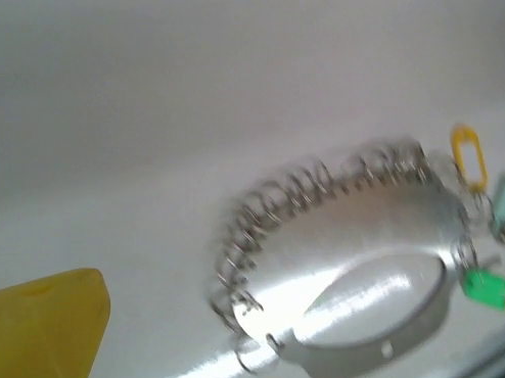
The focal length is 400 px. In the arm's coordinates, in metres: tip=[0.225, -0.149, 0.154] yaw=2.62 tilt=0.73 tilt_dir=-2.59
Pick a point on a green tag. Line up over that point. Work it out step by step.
Green tag: at (487, 287)
Spot straight below the gripper: (206, 243)
Error right in the picture ≈ 0.198 m
Error up in the picture ≈ -0.038 m
Picture right, in the arm's axes = (cos(yaw), sin(yaw)) = (cos(2.62), sin(2.62)) = (-0.867, 0.498)
Picture up, in the arm's axes = (-sin(yaw), cos(yaw)) = (-0.498, -0.867)
Move = error right × picture right + error up × picture up = 0.198 × (-0.867, 0.498) + (-0.038) × (-0.498, -0.867) = (-0.153, 0.132) m
Goal = tip + move = (0.225, -0.149) + (-0.153, 0.132) = (0.072, -0.017) m
Distance to move = √((-0.153)² + 0.132²) = 0.202 m
Lined up to begin with (within 0.02 m)? 0.202 ≥ 0.02, so no
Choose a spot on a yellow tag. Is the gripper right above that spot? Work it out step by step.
Yellow tag: at (466, 148)
Spot straight below the gripper: (206, 243)
Error right in the picture ≈ 0.189 m
Error up in the picture ≈ 0.061 m
Picture right, in the arm's axes = (cos(yaw), sin(yaw)) = (cos(2.62), sin(2.62)) = (-0.867, 0.498)
Picture up, in the arm's axes = (-sin(yaw), cos(yaw)) = (-0.498, -0.867)
Move = error right × picture right + error up × picture up = 0.189 × (-0.867, 0.498) + 0.061 × (-0.498, -0.867) = (-0.194, 0.041) m
Goal = tip + move = (0.225, -0.149) + (-0.194, 0.041) = (0.031, -0.108) m
Distance to move = √((-0.194)² + 0.041²) = 0.198 m
Lined up (within 0.02 m)? 0.198 ≥ 0.02, so no
